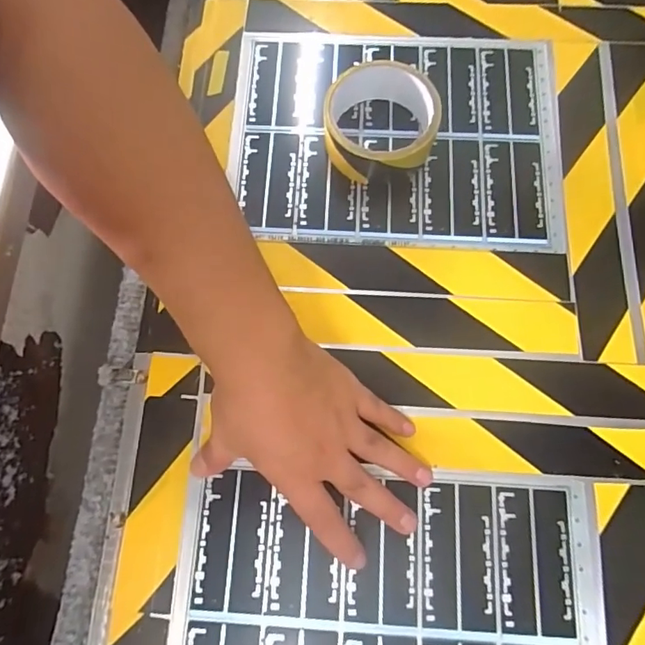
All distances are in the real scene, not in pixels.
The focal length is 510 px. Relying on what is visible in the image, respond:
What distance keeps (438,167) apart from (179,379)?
0.885 feet

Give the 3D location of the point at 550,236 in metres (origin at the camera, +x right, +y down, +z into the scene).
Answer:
(0.182, -0.070, 0.407)

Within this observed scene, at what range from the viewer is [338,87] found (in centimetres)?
39.5

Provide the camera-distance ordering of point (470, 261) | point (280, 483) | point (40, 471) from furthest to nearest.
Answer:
point (40, 471) > point (470, 261) > point (280, 483)

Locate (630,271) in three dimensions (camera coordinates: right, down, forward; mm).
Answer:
(239, -41, 399)

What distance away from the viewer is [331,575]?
354mm

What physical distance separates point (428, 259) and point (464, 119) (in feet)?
0.425

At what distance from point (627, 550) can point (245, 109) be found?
0.443m

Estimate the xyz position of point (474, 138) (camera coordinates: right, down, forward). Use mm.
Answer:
(129, -157, 426)

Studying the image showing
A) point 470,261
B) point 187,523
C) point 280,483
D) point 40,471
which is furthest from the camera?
point 40,471

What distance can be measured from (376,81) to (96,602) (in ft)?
1.434

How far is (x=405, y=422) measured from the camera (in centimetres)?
36.8

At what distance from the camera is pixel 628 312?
392 mm

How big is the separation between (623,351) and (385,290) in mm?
182

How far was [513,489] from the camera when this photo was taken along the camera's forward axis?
367 millimetres

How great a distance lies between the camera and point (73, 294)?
496mm

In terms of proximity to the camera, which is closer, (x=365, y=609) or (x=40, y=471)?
(x=365, y=609)

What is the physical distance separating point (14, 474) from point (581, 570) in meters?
0.432

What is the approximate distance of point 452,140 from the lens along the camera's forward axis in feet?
1.393

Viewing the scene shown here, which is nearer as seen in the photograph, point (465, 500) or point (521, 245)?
point (465, 500)

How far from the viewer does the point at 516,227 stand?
408 mm

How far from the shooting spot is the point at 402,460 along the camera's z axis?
0.357 metres
